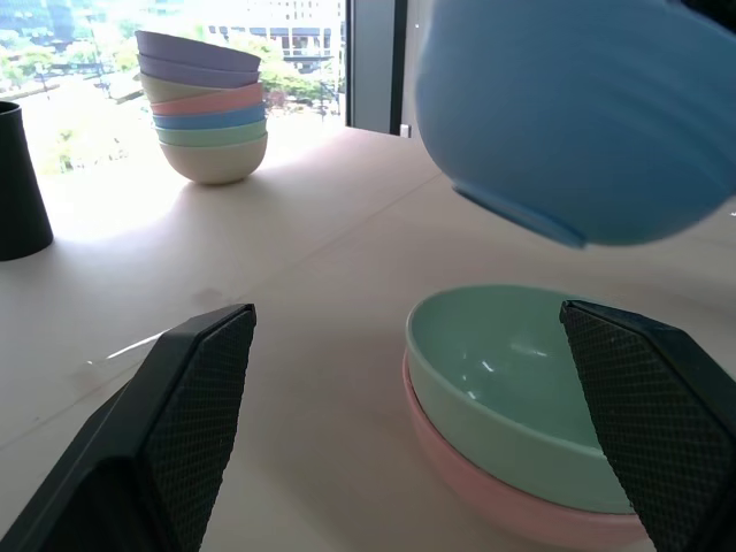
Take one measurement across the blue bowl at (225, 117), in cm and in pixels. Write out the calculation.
True size ≈ 12.8 cm
Endpoints: (156, 125), (265, 113)
Apparent size = sqrt((265 - 156)^2 + (125 - 113)^2) = 110 px
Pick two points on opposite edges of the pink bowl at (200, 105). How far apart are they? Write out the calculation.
True size ≈ 12.6 cm
Endpoints: (155, 114), (262, 93)
Apparent size = sqrt((262 - 155)^2 + (114 - 93)^2) = 109 px
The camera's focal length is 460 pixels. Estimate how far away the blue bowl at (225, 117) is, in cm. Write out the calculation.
Depth = focal length * true size / apparent size = 460 * 12.8 / 110 = 53.5 cm
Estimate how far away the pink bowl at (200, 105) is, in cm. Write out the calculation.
Depth = focal length * true size / apparent size = 460 * 12.6 / 109 = 53.2 cm
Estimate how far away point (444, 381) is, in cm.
16.9
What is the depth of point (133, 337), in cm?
30.4
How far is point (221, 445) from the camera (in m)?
0.079
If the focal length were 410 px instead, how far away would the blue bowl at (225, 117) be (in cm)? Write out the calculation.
Depth = focal length * true size / apparent size = 410 * 12.8 / 110 = 47.7 cm
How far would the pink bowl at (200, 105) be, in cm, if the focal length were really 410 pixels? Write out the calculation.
Depth = focal length * true size / apparent size = 410 * 12.6 / 109 = 47.4 cm
